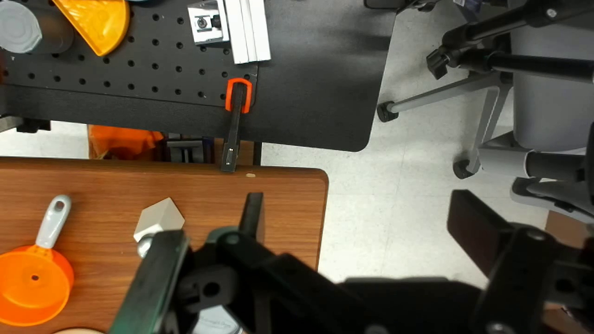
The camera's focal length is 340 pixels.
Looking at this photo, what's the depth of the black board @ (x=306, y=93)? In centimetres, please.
approximately 45.5 centimetres
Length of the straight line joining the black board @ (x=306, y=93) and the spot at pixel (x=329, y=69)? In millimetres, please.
approximately 44 millimetres
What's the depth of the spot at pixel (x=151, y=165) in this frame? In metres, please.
approximately 0.472 metres
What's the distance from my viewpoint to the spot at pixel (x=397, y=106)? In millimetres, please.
approximately 1205 millimetres
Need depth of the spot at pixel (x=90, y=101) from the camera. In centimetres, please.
approximately 41.6 centimetres
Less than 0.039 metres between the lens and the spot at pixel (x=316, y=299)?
no
